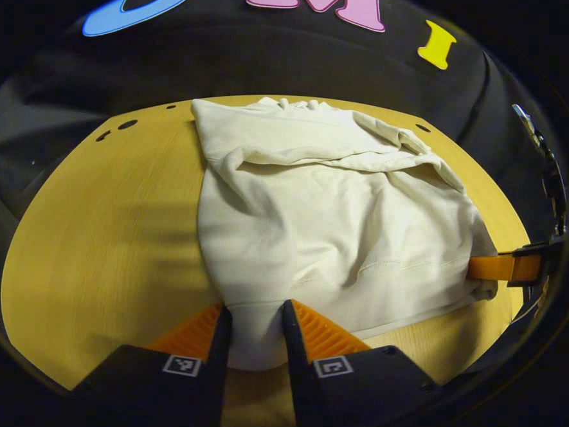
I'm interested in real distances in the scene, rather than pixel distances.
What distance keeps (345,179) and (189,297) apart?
0.206m

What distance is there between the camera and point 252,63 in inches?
14.44

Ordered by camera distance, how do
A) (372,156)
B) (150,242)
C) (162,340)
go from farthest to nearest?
1. (372,156)
2. (150,242)
3. (162,340)

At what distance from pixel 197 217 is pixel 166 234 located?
3.4 cm

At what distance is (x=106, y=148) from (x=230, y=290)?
0.386m

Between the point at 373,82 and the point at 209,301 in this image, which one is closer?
the point at 209,301

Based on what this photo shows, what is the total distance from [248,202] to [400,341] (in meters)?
0.187

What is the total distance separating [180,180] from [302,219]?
144mm

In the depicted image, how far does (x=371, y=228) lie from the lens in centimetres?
17.9

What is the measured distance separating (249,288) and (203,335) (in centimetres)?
5.2

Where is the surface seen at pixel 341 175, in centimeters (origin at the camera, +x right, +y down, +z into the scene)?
(6.7, -5.1, 23.2)

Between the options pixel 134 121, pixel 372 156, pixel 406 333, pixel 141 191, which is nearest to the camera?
pixel 406 333

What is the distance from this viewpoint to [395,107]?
525 mm

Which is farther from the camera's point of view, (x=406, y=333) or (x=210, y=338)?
(x=406, y=333)

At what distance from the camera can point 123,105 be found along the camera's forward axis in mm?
360

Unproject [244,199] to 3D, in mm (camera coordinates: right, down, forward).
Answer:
(-35, -15, 181)

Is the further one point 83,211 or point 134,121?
point 134,121

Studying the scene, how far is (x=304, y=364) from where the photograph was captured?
65 millimetres

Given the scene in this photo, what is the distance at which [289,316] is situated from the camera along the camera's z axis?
0.109m

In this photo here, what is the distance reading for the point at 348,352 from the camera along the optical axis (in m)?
0.071

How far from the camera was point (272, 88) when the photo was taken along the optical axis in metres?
0.452

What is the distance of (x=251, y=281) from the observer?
13.3 cm

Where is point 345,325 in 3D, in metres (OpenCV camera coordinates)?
(0.044, 0.085, 0.117)
